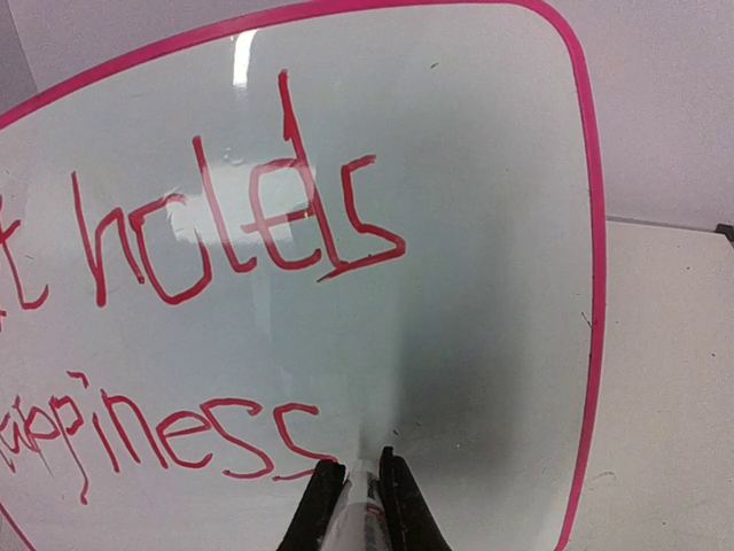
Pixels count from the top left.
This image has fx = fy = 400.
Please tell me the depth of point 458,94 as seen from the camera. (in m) Approximately 0.111 m
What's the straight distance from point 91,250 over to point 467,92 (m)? Approximately 0.138 m
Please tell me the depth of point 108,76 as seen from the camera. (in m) Approximately 0.105 m
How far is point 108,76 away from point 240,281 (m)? Approximately 0.087 m
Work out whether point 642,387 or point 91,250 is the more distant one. Point 642,387
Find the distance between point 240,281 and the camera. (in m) Approximately 0.123 m
